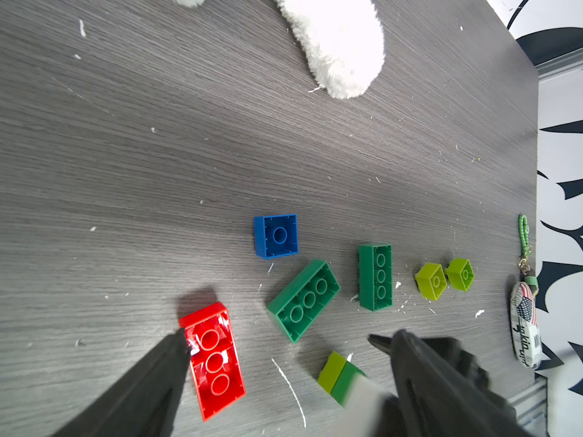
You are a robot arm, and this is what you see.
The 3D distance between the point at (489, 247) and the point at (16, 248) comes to 611 mm.
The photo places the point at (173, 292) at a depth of 176 mm.
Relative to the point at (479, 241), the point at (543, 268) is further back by 192 mm.
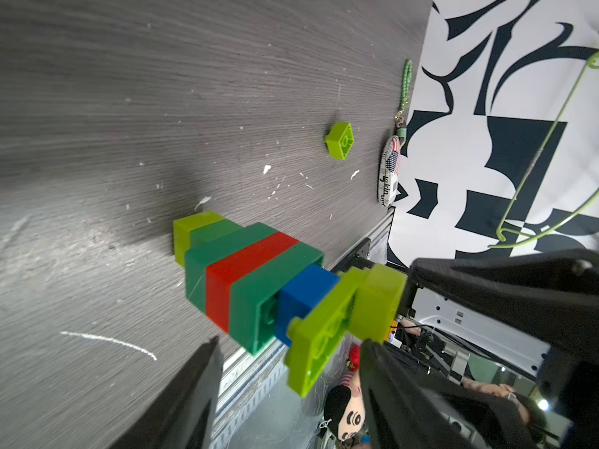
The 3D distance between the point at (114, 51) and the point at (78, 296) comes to 127 mm.
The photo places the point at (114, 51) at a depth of 120 mm.
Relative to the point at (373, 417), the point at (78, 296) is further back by 63 mm.
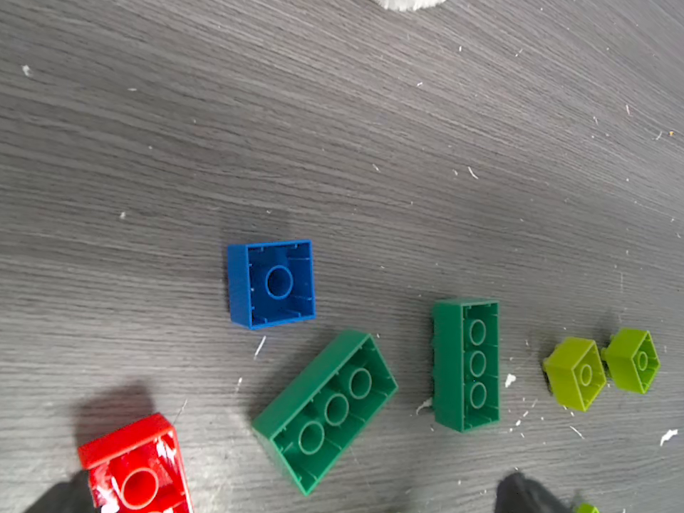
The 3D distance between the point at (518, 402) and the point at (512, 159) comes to 148 mm.
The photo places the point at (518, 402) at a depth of 331 mm.
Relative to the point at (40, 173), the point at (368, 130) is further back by 92 mm.
